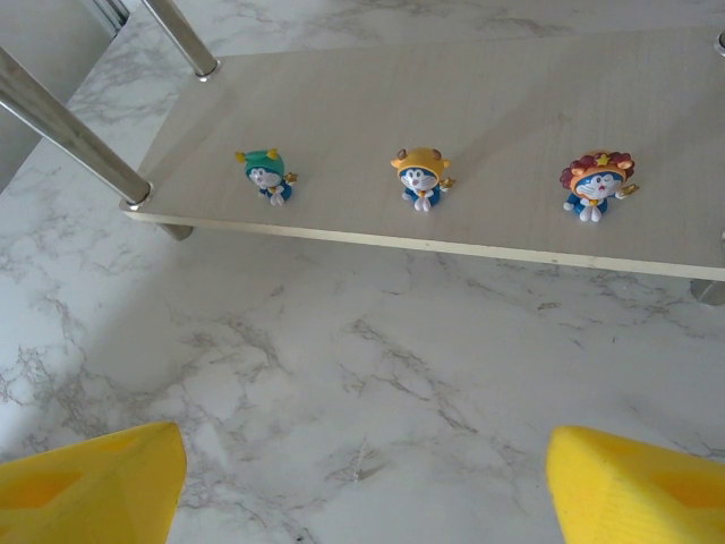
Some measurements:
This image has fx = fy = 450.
[INFO] lateral move to align with the teal figurine at pixel (x=265, y=164): left 7.3 cm
[INFO] gripper line-up move for the silver shelf leg at pixel (x=26, y=99): left 23.5 cm and up 5.5 cm
[INFO] end effector to the silver shelf leg at pixel (x=26, y=99) axial: 25.6 cm
[INFO] the teal figurine at pixel (x=265, y=164) forward offset from the fingertips along the approach axis: 25.6 cm
[INFO] gripper-frame up/down to the teal figurine at pixel (x=265, y=164): up 1.0 cm
